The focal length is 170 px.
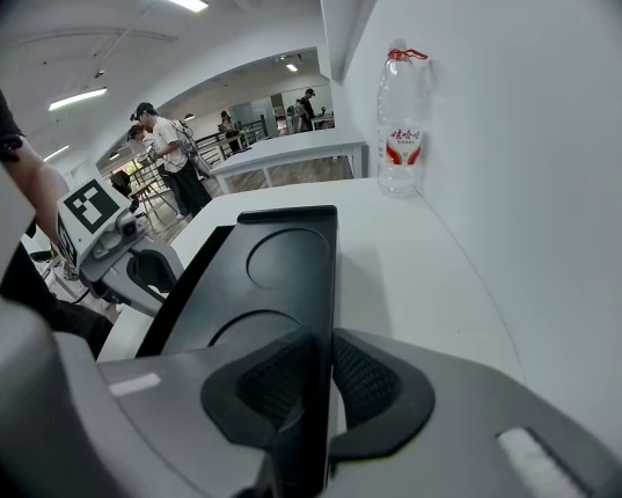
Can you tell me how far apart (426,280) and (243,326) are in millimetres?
221

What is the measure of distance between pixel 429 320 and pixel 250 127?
17.899 feet

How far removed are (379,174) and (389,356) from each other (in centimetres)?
36.4

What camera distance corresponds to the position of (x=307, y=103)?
11.598ft

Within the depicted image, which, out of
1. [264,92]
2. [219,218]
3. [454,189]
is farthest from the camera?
[264,92]

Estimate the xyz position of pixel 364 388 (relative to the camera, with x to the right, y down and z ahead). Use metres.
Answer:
(0.026, 0.072, 0.074)

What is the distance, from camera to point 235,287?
0.483 ft

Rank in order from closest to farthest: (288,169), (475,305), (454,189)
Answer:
(475,305) → (454,189) → (288,169)

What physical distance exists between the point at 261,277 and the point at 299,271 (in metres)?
0.034

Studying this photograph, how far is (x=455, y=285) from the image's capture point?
188 millimetres

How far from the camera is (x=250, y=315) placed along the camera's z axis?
5.16 inches

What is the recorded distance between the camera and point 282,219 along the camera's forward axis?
209 mm

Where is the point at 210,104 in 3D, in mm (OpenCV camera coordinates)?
(-2933, -4062, 3748)

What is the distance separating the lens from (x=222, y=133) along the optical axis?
11.752ft

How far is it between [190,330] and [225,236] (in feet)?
0.406

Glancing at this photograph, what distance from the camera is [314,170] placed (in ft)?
8.560

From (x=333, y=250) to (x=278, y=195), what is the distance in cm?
34.4

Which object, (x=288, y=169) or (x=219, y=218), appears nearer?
(x=219, y=218)

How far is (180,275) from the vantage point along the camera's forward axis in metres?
0.202

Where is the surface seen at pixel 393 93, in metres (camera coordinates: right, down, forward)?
(0.141, -0.274, 0.224)

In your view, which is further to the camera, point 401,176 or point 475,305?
point 401,176

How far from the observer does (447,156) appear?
214mm

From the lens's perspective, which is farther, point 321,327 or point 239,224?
point 239,224
